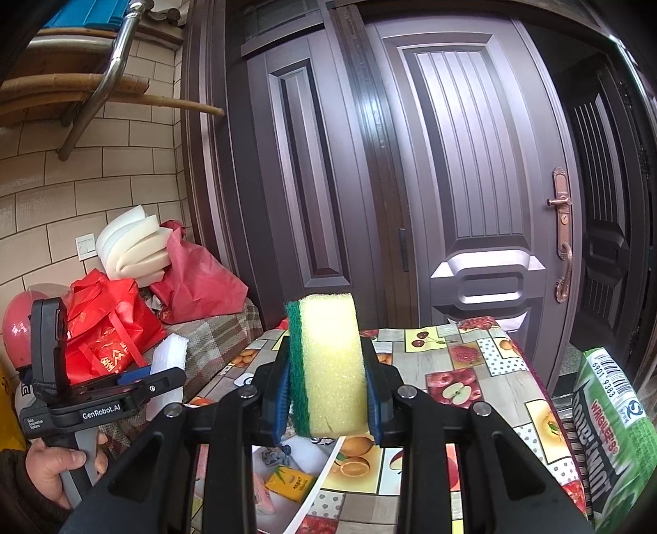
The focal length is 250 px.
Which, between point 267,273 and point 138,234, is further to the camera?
point 267,273

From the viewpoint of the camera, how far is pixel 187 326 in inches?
28.42

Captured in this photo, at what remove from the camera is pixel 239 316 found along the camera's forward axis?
0.859 m

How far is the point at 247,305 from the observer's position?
90.9 centimetres

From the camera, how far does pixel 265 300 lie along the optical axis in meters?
1.055

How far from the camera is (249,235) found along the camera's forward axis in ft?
3.183

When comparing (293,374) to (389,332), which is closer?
(293,374)

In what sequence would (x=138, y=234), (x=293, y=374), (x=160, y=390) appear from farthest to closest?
(x=138, y=234), (x=160, y=390), (x=293, y=374)

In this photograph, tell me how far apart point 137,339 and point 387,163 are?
2.931 ft

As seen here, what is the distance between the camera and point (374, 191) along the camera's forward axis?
0.784 metres

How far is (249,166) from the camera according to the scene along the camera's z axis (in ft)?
3.187

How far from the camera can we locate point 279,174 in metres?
1.017

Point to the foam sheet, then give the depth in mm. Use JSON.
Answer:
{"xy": [170, 361], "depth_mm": 199}

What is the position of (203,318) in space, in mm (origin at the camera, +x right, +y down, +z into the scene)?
(-406, 135, 760)

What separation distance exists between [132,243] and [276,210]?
63.6 cm

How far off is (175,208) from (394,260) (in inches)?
39.58

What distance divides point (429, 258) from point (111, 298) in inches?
42.08

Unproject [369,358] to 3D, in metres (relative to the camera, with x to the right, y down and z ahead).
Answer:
(0.016, 0.029, 0.088)
